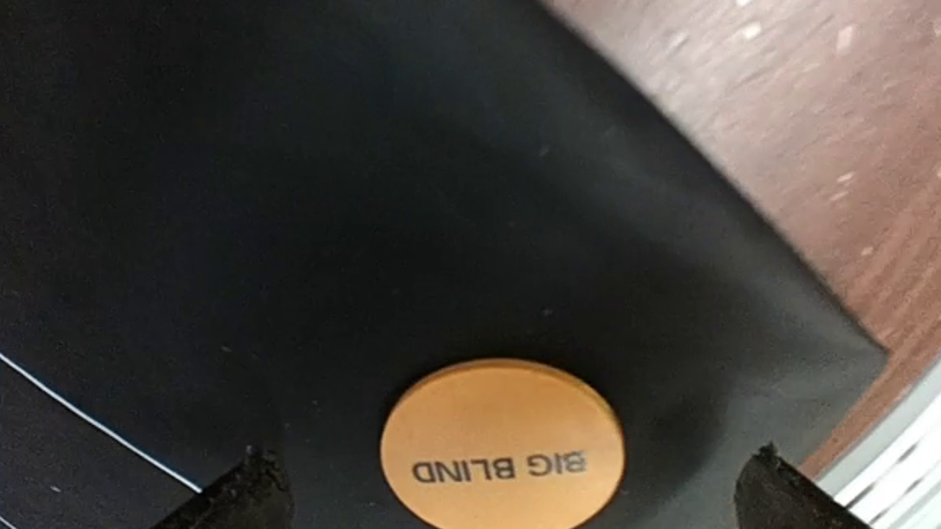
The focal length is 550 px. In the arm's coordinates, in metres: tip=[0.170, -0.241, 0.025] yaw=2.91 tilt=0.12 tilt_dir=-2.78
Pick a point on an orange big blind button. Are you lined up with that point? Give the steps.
Orange big blind button: pixel (502, 451)
Spot straight below the gripper: (511, 472)
Gap right in the picture ≈ -0.001 m
Gap up in the picture ≈ 0.006 m
Picture right, in the arm's axes = (cos(yaw), sin(yaw)) = (cos(2.91), sin(2.91)) = (-0.973, 0.230)
Picture up, in the arm's axes = (-sin(yaw), cos(yaw)) = (-0.230, -0.973)
Move = gap right * picture right + gap up * picture up = -0.001 * (-0.973, 0.230) + 0.006 * (-0.230, -0.973) = (0.000, -0.006) m
Goal = tip + move = (0.170, -0.241) + (0.000, -0.006) = (0.170, -0.247) m
Length of the move = sqrt(0.000^2 + (-0.006)^2) = 0.006 m
Lined up (within 0.02 m)? 0.006 < 0.02, so yes
